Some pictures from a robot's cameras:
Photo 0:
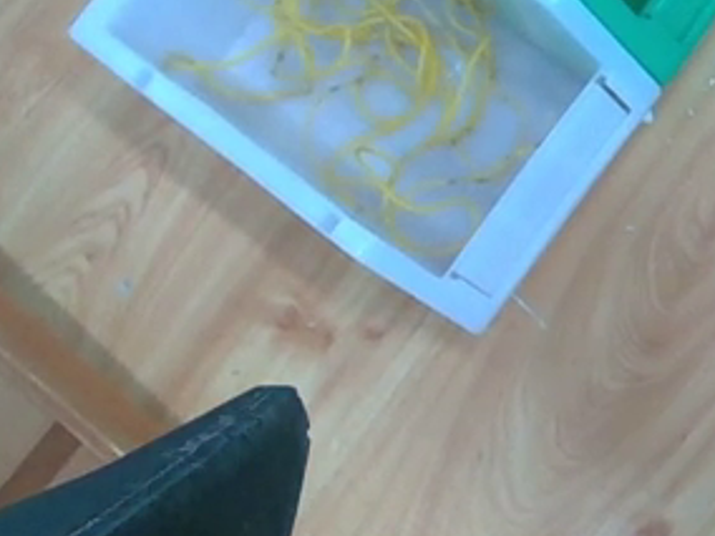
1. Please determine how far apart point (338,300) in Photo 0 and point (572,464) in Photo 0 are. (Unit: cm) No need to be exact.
around 12 cm
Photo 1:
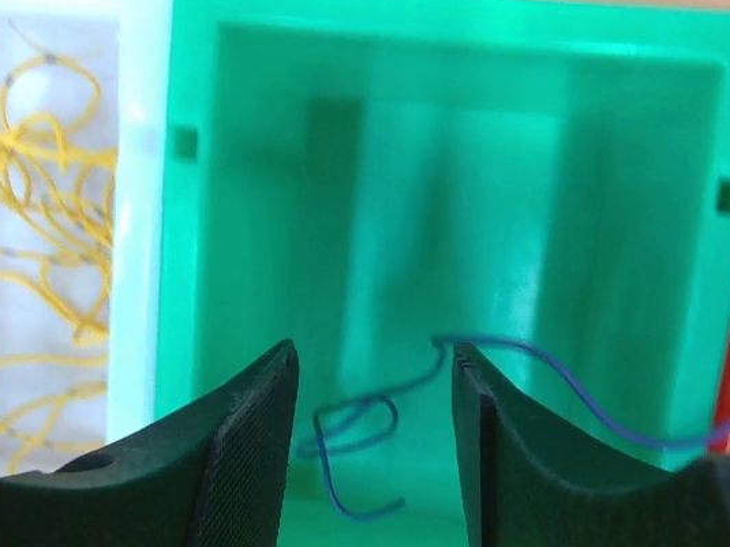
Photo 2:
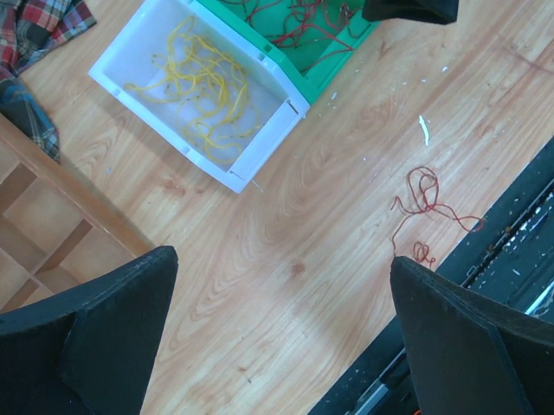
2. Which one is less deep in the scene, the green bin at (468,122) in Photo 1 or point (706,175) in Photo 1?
point (706,175) in Photo 1
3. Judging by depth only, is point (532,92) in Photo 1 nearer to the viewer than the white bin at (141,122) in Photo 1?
no
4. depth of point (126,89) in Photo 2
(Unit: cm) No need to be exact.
around 40 cm
